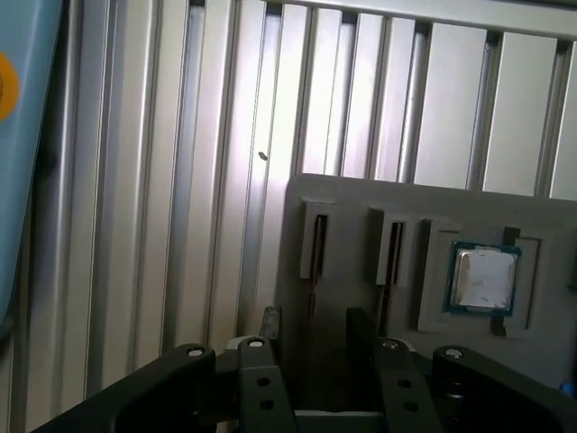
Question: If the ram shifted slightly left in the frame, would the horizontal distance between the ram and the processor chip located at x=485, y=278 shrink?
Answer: no

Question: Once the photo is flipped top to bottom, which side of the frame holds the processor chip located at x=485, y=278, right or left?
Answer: right

